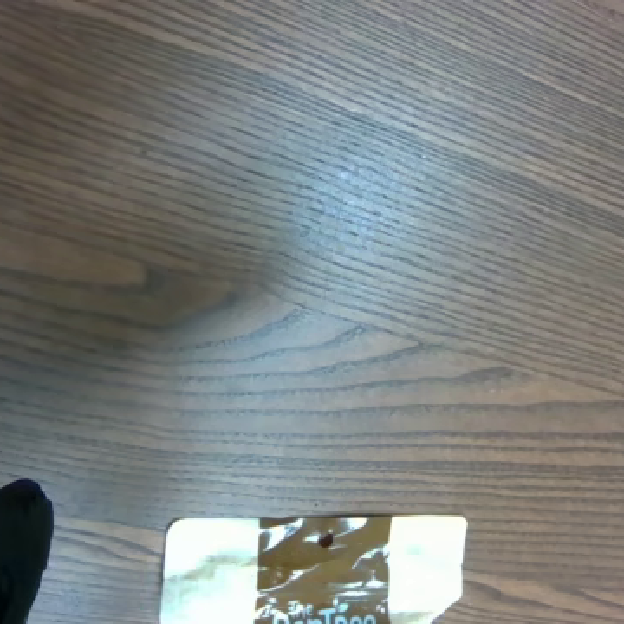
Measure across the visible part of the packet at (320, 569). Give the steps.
Real size ~ 16.0 cm
Edge pixels: (165, 569), (460, 569)
Size in the image = 460 - 165 = 295 px
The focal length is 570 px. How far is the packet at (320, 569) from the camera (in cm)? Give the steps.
Distance = focal length * real size / size in the image = 570 * 16.0 / 295 = 30.9 cm
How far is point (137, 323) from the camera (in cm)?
24.5
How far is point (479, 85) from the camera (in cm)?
25.6
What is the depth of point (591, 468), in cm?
32.5
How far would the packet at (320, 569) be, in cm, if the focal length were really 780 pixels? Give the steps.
Distance = focal length * real size / size in the image = 780 * 16.0 / 295 = 42.3 cm
